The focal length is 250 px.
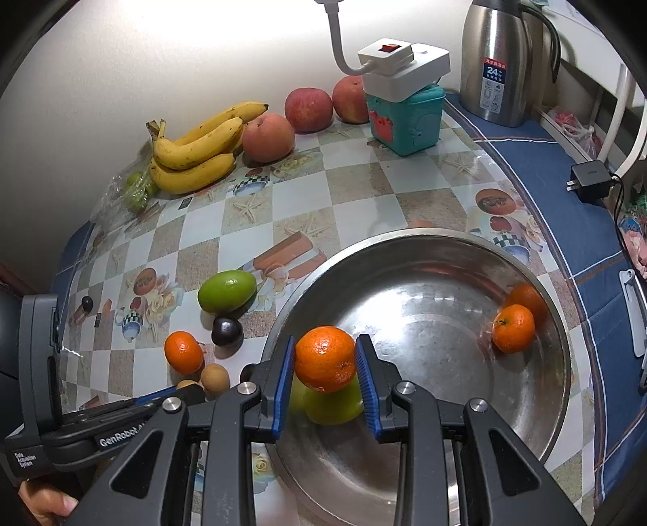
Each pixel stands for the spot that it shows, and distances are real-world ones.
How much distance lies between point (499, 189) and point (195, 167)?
0.41 m

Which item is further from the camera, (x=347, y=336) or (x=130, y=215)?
(x=130, y=215)

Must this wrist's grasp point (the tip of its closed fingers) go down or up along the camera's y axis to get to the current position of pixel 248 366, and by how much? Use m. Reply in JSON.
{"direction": "down", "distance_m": 0.033}

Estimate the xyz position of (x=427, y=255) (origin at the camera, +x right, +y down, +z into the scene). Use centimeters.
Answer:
(8.5, -1.9, 18.9)

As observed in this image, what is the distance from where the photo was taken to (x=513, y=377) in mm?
143

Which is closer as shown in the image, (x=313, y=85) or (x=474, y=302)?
(x=474, y=302)

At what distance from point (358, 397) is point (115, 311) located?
0.35m

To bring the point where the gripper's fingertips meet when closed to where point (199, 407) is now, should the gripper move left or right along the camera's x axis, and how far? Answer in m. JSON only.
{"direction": "left", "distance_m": 0.045}

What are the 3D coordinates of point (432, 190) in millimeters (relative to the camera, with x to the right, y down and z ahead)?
(118, -94, 236)

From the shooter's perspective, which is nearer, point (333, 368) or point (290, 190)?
point (333, 368)

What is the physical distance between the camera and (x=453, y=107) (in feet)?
1.02

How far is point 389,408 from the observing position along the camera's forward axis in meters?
0.07

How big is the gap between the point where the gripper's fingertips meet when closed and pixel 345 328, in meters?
0.07

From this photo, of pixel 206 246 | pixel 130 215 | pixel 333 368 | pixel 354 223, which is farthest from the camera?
pixel 130 215

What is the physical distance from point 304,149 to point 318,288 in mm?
227

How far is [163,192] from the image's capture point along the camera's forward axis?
0.37 m

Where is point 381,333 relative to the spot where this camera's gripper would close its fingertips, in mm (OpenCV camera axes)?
(45, 7, 59)

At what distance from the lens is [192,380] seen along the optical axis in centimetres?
18.5

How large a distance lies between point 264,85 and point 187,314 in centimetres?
37.7

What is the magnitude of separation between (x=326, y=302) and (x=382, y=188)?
143 millimetres

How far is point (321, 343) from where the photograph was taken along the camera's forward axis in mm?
123

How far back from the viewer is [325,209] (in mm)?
253

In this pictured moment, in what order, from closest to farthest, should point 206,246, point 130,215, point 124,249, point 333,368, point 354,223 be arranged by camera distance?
1. point 333,368
2. point 354,223
3. point 206,246
4. point 124,249
5. point 130,215

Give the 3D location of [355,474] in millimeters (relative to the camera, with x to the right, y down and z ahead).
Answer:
(25, 146, 141)

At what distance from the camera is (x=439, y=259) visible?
0.19 m

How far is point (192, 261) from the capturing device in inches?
10.48

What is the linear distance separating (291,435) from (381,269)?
0.14m
